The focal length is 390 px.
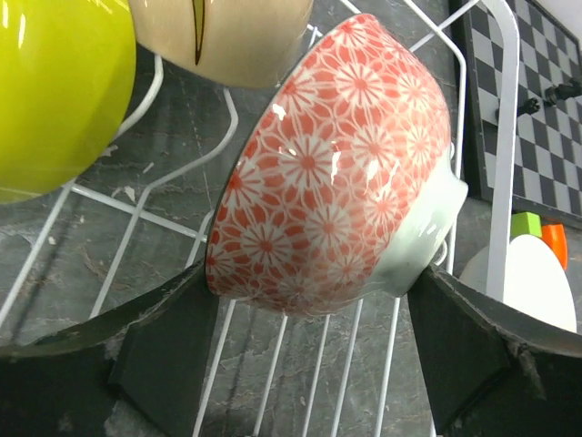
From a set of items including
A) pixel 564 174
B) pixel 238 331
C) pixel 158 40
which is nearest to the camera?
pixel 158 40

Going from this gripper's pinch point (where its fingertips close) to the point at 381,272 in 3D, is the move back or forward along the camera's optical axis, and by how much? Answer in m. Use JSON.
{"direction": "back", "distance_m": 0.031}

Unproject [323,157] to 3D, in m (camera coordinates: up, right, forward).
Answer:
(0.016, 0.008, 0.101)

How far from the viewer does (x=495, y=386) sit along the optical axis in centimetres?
7.5

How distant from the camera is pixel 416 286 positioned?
133 mm

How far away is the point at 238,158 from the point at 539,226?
15.73 inches

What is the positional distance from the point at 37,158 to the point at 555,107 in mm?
565

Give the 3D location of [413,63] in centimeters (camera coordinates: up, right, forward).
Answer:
(4.9, 3.8, 12.1)

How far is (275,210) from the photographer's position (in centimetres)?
10.4

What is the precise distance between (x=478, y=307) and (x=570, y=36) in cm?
67.7

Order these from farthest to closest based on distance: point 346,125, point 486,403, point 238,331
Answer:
point 238,331, point 346,125, point 486,403

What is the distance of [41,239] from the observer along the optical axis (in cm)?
18.1

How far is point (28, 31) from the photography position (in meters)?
0.100

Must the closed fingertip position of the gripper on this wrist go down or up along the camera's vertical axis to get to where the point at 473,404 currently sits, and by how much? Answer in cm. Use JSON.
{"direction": "down", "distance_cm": 2.5}

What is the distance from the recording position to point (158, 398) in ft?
0.306

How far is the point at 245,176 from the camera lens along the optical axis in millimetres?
104

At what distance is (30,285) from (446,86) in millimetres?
384

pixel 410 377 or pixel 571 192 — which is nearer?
pixel 410 377

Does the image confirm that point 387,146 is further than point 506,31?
No

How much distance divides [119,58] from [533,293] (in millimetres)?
338

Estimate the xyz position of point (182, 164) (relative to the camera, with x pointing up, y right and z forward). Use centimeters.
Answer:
(3.1, -6.2, 23.0)

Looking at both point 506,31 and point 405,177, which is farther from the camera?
point 506,31

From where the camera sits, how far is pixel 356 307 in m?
0.267

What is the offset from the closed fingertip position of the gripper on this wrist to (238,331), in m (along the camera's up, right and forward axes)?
(-0.048, -0.039, 0.079)

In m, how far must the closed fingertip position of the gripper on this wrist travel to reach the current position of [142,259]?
0.105

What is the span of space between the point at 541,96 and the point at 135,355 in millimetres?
544

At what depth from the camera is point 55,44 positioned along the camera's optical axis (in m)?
0.106
